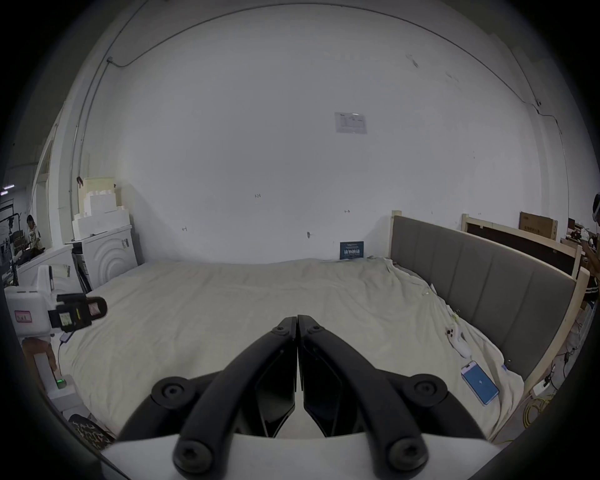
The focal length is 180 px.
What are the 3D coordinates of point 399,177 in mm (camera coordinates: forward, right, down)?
(1122, 724, -460)

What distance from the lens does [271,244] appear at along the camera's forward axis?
1.25 m

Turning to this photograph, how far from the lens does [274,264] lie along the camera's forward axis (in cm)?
117.3

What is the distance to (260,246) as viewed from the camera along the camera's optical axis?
1.25m

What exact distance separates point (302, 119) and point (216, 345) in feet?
4.36

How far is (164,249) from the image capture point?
127.3cm

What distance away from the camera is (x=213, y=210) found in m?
1.20

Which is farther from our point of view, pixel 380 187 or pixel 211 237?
pixel 211 237

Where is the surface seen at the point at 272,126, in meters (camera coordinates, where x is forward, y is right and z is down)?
(1.055, -0.191, -0.783)

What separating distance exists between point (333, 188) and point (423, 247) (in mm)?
684

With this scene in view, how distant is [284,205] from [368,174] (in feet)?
2.05

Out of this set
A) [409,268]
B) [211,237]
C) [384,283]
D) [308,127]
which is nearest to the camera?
[384,283]

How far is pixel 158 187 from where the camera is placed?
115.0 centimetres

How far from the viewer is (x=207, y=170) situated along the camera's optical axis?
1.13 metres

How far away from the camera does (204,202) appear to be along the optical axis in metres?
1.18

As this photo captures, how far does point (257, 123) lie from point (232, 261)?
1.02m

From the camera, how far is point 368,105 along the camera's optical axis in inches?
39.23

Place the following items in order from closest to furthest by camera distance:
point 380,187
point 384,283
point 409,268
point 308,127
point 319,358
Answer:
point 319,358
point 384,283
point 409,268
point 308,127
point 380,187

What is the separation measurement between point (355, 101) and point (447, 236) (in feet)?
3.61

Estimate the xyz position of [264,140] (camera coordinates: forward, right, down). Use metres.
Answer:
(1.079, -0.248, -0.687)

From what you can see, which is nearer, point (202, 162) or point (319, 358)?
point (319, 358)

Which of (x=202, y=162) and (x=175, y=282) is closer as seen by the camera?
(x=175, y=282)

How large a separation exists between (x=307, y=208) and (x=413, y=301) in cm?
85.8
